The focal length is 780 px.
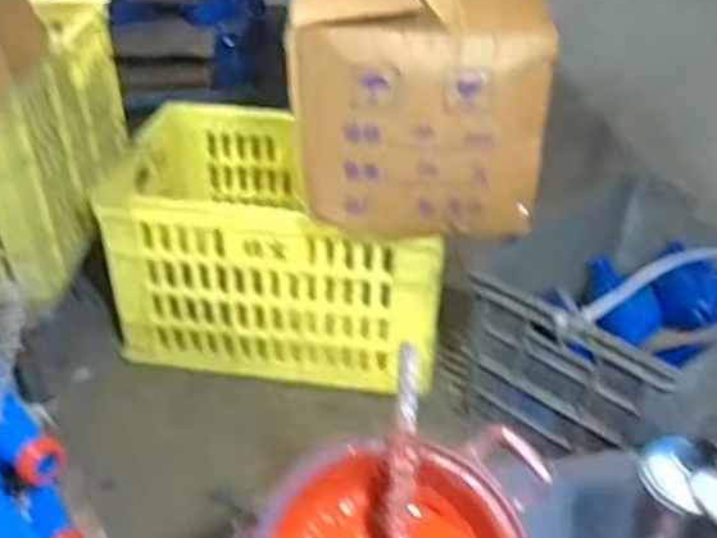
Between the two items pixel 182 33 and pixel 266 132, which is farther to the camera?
pixel 182 33

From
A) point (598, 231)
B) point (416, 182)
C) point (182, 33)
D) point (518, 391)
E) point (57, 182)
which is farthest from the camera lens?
point (182, 33)

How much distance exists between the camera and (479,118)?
935mm

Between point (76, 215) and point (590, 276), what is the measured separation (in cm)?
87.5

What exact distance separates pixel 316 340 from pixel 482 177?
39.9cm

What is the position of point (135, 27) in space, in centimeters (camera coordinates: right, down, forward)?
(-53.2, -57.6, 187.1)

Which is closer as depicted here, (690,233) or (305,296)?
(305,296)

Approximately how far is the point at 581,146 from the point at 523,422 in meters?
1.387

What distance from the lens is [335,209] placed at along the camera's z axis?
1003 millimetres

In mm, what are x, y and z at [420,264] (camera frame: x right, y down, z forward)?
(88, -6, 1125)

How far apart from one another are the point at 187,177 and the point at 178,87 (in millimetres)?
537

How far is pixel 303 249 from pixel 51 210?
40.0cm

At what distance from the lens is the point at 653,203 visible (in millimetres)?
1354

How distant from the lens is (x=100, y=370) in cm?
125.2

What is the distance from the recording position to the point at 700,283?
114.5 cm

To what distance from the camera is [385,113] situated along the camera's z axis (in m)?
0.936

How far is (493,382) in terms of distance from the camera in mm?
1137

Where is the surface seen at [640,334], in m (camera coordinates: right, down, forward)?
(0.405, 0.095, 1.128)

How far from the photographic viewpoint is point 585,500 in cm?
74.5

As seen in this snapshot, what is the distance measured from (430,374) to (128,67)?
44.55 inches

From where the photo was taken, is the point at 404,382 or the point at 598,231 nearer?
the point at 404,382

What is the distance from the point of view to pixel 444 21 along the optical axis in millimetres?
945

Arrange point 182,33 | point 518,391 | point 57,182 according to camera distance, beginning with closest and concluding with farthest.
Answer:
point 518,391 < point 57,182 < point 182,33
